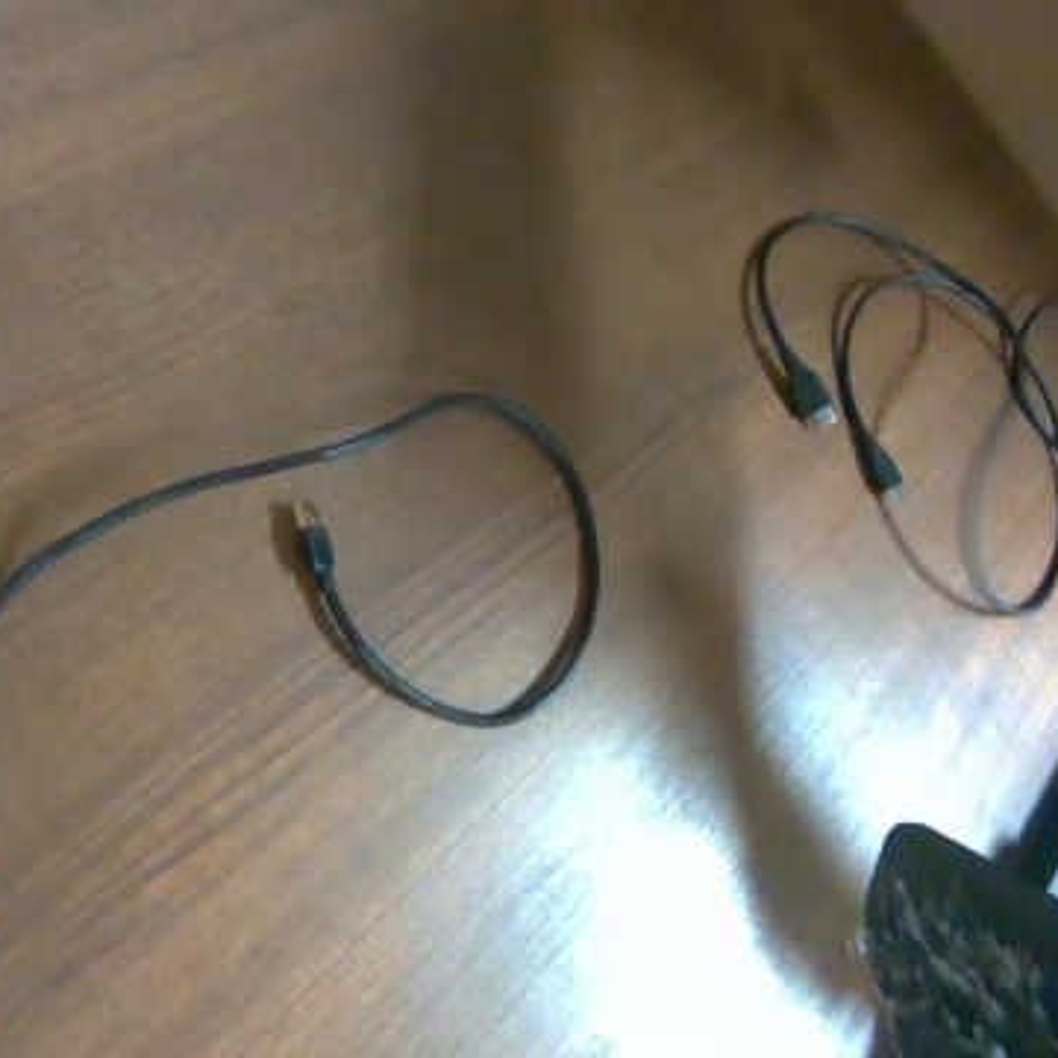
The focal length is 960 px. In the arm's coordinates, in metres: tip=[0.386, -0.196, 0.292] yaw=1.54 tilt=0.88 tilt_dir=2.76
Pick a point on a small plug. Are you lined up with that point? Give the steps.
Small plug: at (310, 533)
Spot straight below the gripper: (121, 873)
Gap right in the picture ≈ 0.064 m
Gap up in the picture ≈ 0.142 m
Picture right, in the arm's axes = (cos(yaw), sin(yaw)) = (cos(1.54), sin(1.54)) = (0.031, 1.000)
Picture up, in the arm's axes = (-sin(yaw), cos(yaw)) = (-1.000, 0.031)
Move = gap right × picture right + gap up × picture up = 0.064 × (0.031, 1.000) + 0.142 × (-1.000, 0.031) = (-0.140, 0.068) m
New position = tip + move = (0.386, -0.196) + (-0.140, 0.068) = (0.246, -0.128) m
Length of the move = √((-0.140)² + 0.068²) = 0.156 m
Lined up (within 0.02 m)? 0.156 ≥ 0.02, so no
